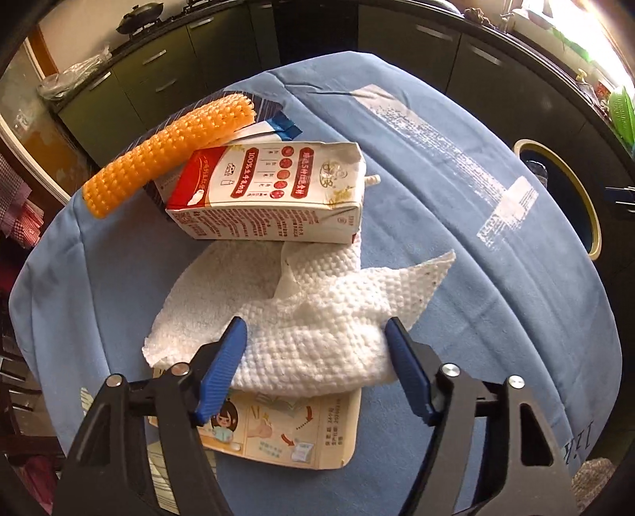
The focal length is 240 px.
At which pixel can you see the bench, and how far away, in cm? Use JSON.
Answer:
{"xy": [456, 237], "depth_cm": 14.6}

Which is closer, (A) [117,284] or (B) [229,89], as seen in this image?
(A) [117,284]

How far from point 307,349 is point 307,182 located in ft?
0.273

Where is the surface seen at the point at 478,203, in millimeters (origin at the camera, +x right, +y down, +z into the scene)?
(128, -45, 156)

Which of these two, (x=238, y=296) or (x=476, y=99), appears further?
(x=476, y=99)

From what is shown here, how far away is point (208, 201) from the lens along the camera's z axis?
122 mm

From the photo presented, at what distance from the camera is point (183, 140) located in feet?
0.428

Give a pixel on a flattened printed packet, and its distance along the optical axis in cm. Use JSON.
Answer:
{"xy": [293, 432], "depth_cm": 9.6}

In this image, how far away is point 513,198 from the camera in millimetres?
158

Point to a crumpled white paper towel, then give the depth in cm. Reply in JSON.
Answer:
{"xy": [301, 317], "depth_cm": 11.2}

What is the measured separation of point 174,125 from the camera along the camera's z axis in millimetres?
134

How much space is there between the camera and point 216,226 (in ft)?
0.443

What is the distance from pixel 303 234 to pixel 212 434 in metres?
0.123

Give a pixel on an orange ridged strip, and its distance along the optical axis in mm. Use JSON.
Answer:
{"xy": [166, 151], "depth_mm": 127}

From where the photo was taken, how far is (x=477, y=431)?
9.6cm

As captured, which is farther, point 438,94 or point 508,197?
point 438,94

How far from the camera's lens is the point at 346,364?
93 millimetres

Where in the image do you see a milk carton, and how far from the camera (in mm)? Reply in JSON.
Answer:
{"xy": [274, 190], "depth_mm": 123}

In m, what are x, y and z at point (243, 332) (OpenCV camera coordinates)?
(-0.033, 0.034, 0.107)

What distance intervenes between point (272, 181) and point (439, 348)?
0.133 m

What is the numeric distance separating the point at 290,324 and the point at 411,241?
91 millimetres

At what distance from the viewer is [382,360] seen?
9.5cm
